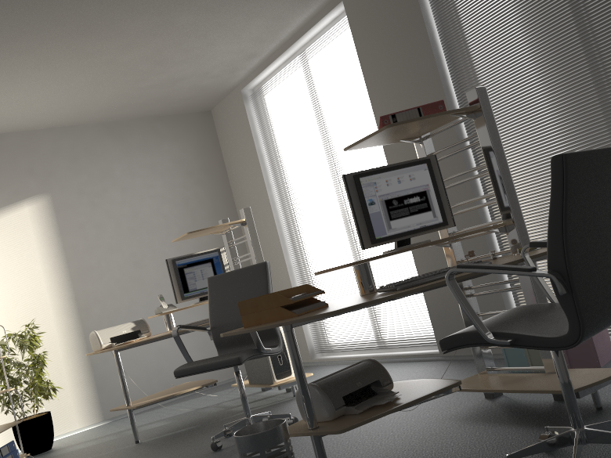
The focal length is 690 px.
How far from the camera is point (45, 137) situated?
6.96 m

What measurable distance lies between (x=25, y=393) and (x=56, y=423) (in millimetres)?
412

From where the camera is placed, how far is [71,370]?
21.9 ft

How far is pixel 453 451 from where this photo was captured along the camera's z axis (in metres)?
2.98

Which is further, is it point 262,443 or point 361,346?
point 361,346

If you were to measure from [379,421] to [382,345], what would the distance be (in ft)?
7.33

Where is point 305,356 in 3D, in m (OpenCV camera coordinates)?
(0.00, 1.31, 7.15)

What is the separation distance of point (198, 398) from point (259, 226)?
190 cm

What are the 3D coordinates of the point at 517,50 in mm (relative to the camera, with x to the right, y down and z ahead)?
(1304, -1100, 4286)

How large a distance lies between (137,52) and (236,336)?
2564mm

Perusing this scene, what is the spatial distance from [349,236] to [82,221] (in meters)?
2.73

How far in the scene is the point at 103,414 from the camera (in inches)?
265

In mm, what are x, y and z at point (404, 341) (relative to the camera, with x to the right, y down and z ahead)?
(825, 940, 5805)

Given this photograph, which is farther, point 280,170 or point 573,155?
point 280,170

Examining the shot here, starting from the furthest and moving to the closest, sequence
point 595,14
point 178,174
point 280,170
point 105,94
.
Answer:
1. point 178,174
2. point 280,170
3. point 105,94
4. point 595,14

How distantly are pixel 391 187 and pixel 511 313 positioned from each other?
3.25 feet

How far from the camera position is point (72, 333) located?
265 inches

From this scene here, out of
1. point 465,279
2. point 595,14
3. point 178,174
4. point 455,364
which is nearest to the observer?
point 465,279

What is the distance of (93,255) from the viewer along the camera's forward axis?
6.98 metres

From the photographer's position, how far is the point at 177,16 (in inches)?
203

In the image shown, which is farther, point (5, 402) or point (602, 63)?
point (5, 402)

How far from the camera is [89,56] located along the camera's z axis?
546 centimetres

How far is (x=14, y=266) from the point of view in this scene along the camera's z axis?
6.59 m
